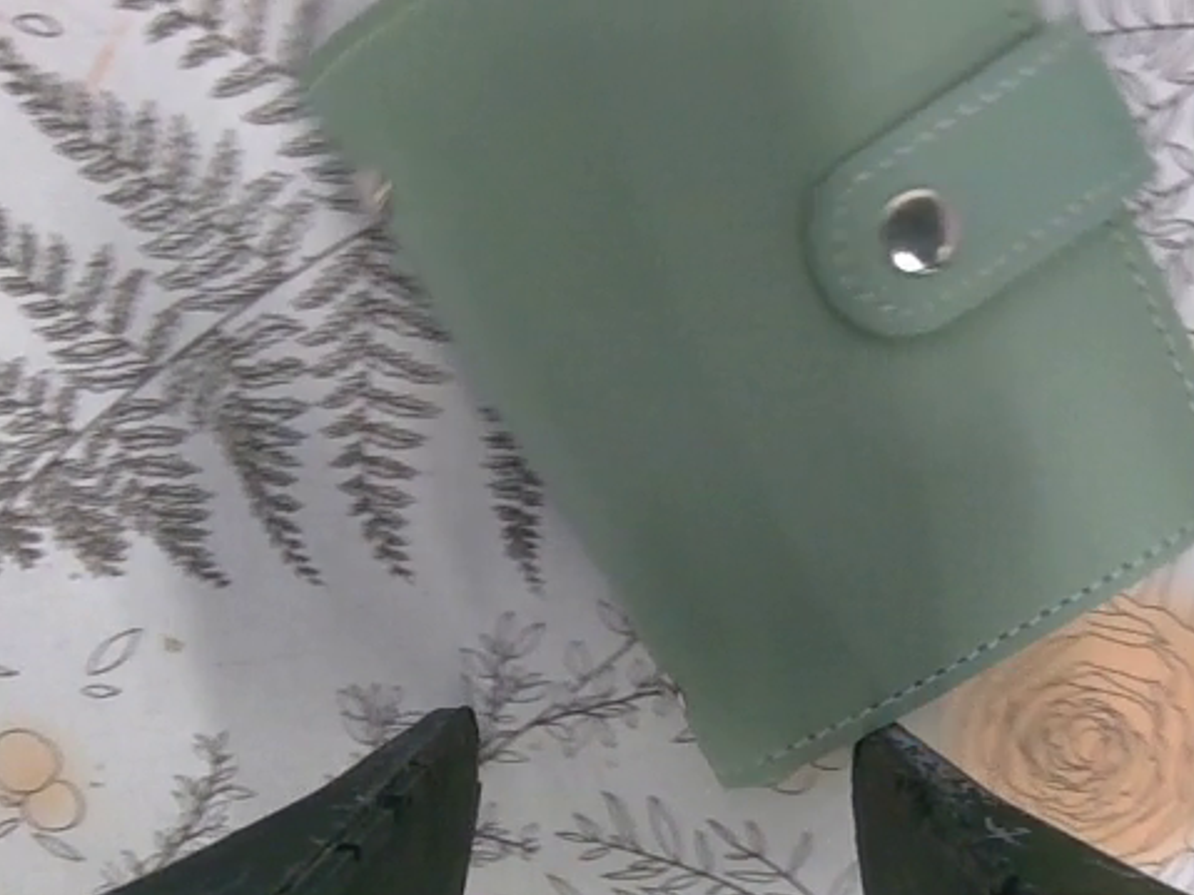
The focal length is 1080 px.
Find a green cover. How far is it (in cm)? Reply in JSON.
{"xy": [868, 462], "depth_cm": 13.1}
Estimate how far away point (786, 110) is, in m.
0.12
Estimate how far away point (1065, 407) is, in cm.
13.0
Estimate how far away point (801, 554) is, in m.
0.14
